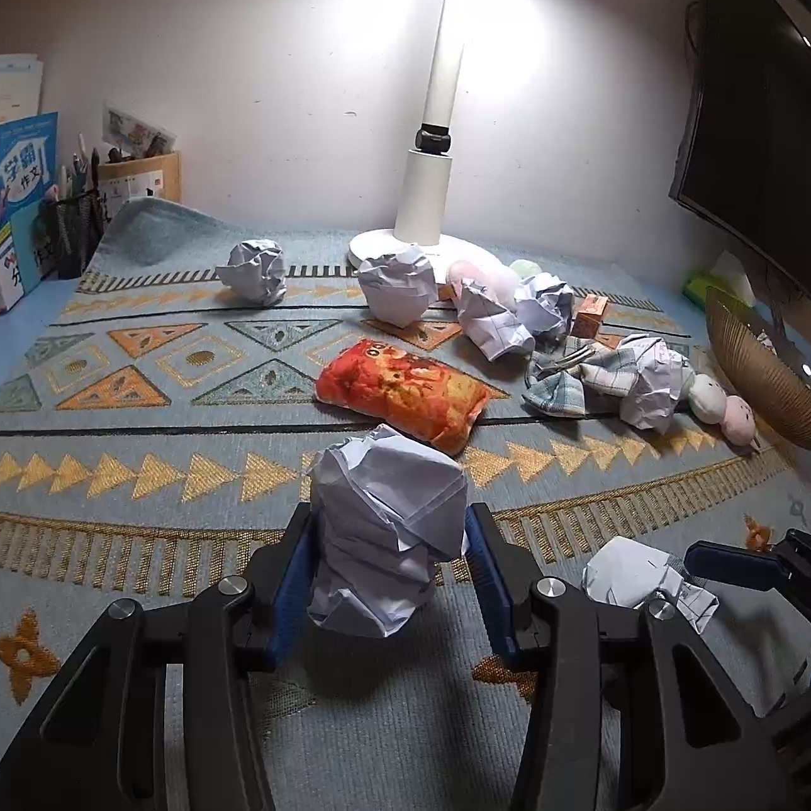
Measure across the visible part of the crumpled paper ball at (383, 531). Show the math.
True span ≈ 4.0 cm
Edge pixels: (318, 530), (464, 534)
Span in the image = √((464 − 318)² + (534 − 530)²) = 146 px
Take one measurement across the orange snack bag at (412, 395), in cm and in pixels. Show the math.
True span ≈ 8.1 cm
Edge pixels: (330, 361), (476, 421)
Span in the image = √((476 − 330)² + (421 − 361)²) = 158 px
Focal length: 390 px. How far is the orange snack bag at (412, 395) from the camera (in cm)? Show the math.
Depth = focal length × true span ÷ span in the image = 390 × 8.1 ÷ 158 = 20.0 cm
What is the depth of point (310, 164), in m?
0.359
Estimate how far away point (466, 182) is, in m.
0.397
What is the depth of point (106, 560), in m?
0.118
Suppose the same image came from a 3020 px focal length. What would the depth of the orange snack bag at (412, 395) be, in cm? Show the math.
Depth = focal length × true span ÷ span in the image = 3020 × 8.1 ÷ 158 = 154.8 cm
